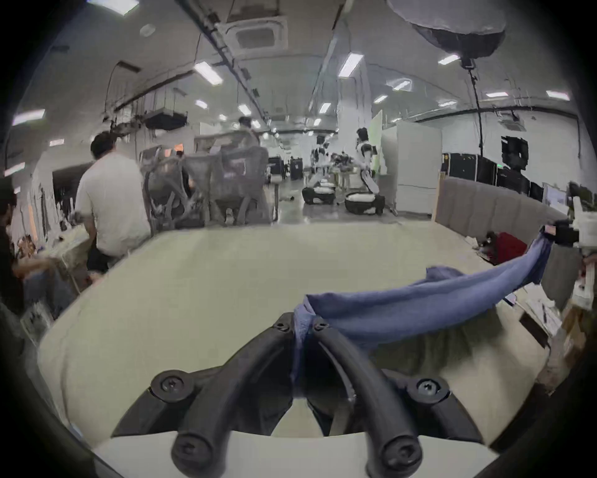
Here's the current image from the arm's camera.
Looking through the camera, the point at x=379, y=122 is about 2.99 meters away.
Seen from the camera, of the point at x=234, y=329 and the point at x=310, y=195 the further one is the point at x=310, y=195.
Looking through the camera, the point at x=311, y=269 is about 0.58 meters away.
Along the camera's viewing axis, the point at x=214, y=236 is 0.89 meters out.
The picture puts the point at x=282, y=212 at a depth of 3.20 meters.
